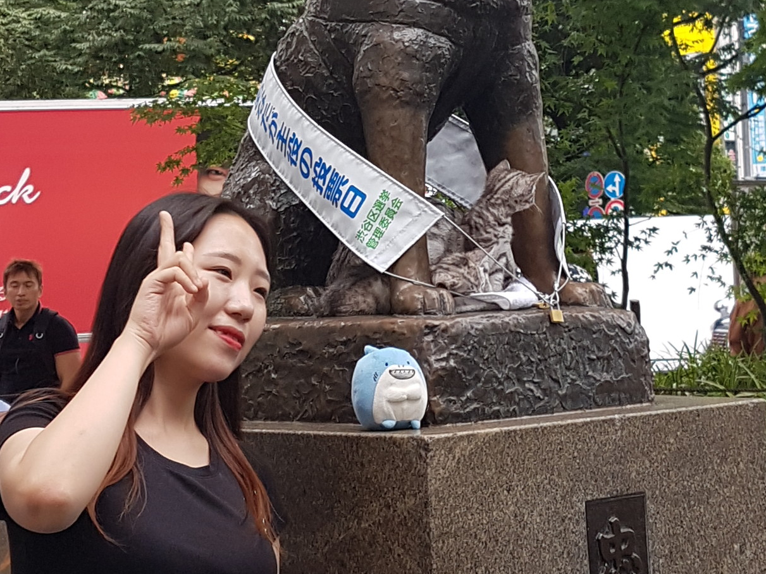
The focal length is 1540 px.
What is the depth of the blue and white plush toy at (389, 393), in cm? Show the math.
Edge pixels: (389, 347), (389, 430)
Real size: about 15.7 cm
Apparent size = 430 - 347 = 83 px
Depth = focal length * real size / apparent size = 1540 * 15.7 / 83 = 291.3 cm
